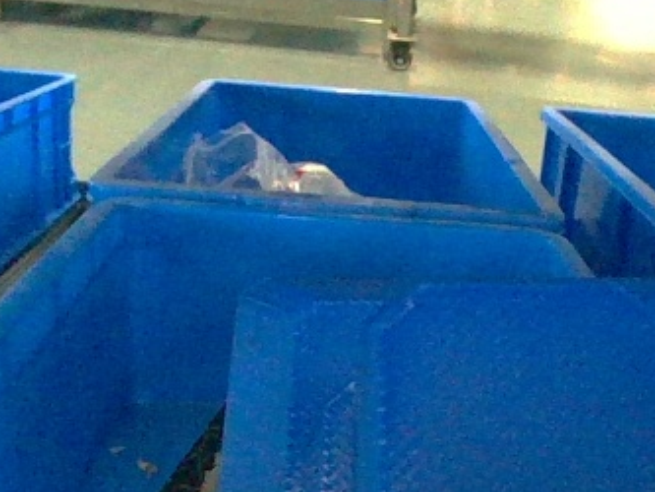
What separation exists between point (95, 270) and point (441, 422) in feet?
1.496

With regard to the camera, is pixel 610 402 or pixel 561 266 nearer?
pixel 610 402

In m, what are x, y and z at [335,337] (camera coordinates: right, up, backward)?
(0.001, -0.008, -0.071)

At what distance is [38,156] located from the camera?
90.9cm

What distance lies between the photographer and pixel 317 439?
2.62 inches

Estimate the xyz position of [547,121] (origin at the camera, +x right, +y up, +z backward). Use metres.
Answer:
(0.273, 0.155, -0.969)

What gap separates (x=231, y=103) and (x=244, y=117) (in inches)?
0.96

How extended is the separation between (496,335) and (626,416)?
0.043 feet

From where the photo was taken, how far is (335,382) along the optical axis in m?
0.069

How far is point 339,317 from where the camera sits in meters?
0.072

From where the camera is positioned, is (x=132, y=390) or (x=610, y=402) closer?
(x=610, y=402)

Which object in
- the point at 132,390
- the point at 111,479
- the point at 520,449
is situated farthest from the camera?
the point at 132,390

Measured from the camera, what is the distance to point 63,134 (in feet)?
3.223

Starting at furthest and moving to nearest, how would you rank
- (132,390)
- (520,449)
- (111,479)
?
(132,390)
(111,479)
(520,449)

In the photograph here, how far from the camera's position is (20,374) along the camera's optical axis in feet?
1.275

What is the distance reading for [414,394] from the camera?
68mm

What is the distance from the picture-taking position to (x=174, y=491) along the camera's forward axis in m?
0.069

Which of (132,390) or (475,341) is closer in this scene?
(475,341)

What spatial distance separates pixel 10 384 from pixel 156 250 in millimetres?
193

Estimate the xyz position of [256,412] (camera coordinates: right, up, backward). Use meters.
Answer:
(-0.006, -0.014, -0.068)

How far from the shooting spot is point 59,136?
976mm

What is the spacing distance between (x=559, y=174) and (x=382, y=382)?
35.17 inches
